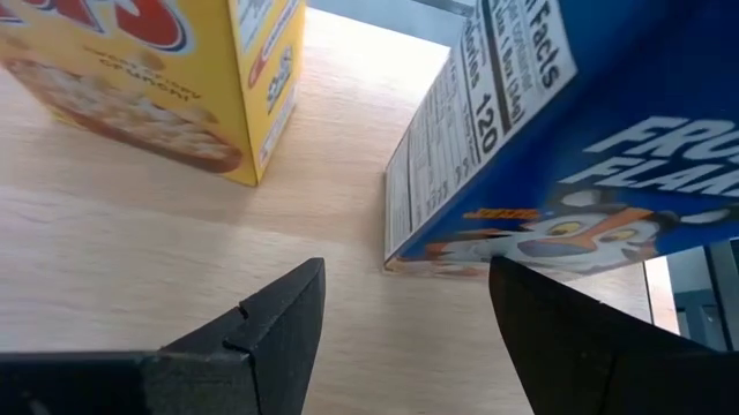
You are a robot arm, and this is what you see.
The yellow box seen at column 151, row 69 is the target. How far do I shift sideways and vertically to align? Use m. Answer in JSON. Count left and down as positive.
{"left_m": 0.061, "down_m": -0.056}

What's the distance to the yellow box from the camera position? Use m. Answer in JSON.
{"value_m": 0.083}

